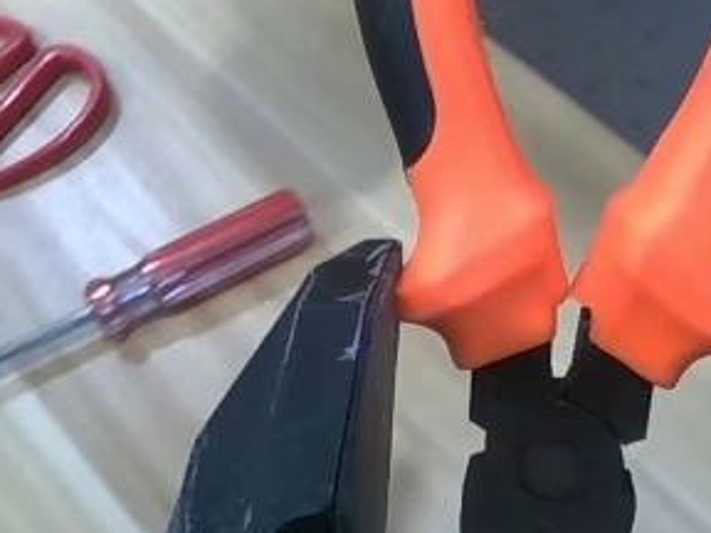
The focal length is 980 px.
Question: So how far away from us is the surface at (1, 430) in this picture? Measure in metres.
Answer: The surface at (1, 430) sits about 0.365 m away.

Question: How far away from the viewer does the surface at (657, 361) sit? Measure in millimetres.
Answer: I'd estimate 120 mm.

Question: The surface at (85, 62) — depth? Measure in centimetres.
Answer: 44.4 cm or so.

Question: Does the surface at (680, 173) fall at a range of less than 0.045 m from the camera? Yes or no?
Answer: No.

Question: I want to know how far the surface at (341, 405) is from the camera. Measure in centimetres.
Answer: Maybe 9.4 cm.

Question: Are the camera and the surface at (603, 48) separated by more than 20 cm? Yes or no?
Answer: Yes.

